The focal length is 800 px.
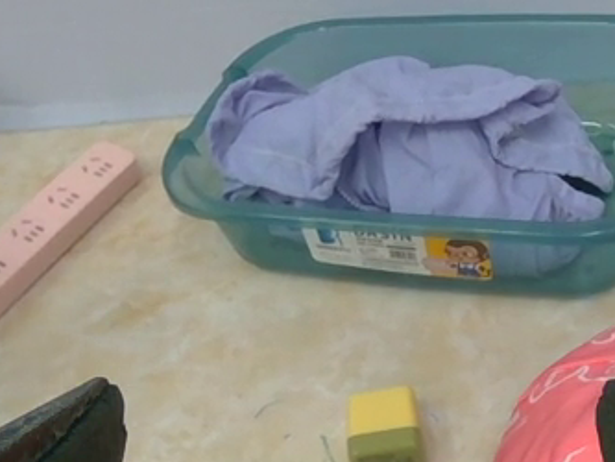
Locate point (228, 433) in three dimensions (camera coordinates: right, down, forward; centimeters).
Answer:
(-4.8, 12.6, 49.7)

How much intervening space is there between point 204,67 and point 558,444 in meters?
0.562

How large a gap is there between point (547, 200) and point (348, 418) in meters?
0.203

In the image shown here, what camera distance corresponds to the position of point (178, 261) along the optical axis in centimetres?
63.3

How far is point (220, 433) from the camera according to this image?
0.498m

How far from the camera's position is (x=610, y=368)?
350mm

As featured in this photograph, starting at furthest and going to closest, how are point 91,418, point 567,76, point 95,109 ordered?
point 95,109 → point 567,76 → point 91,418

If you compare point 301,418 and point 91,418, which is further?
point 301,418

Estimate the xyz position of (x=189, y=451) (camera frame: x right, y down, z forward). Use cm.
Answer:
(-7.2, 13.6, 49.4)

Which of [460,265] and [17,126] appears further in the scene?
[17,126]

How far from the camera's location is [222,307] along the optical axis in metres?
0.583

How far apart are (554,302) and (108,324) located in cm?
32.1

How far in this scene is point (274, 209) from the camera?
0.531 meters

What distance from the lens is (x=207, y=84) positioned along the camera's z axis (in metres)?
0.804

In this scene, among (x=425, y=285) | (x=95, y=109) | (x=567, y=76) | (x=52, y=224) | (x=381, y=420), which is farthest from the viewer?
(x=95, y=109)

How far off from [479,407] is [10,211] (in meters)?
0.475

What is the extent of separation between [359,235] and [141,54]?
0.384 metres

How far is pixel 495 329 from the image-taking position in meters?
0.504

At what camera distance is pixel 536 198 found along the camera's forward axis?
0.529m

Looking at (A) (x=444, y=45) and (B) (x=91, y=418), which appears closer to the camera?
(B) (x=91, y=418)

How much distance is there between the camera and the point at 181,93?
0.819 m

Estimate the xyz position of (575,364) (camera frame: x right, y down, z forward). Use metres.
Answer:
(0.129, 0.064, 0.372)
